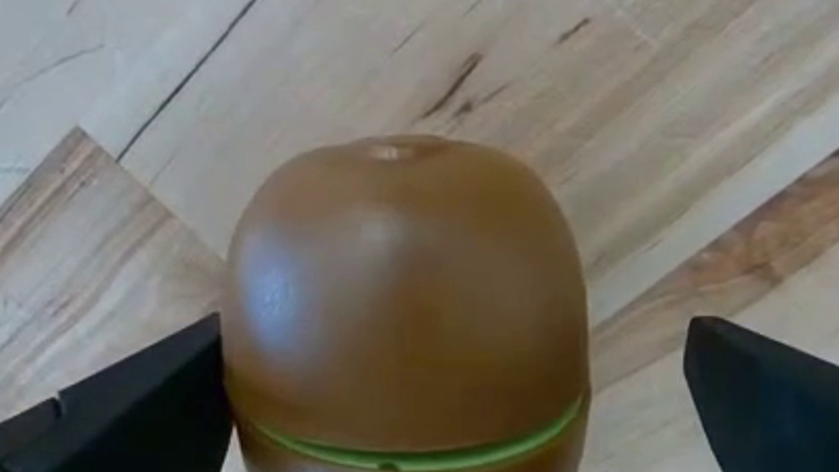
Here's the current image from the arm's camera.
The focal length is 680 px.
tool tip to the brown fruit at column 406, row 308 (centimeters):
3.1
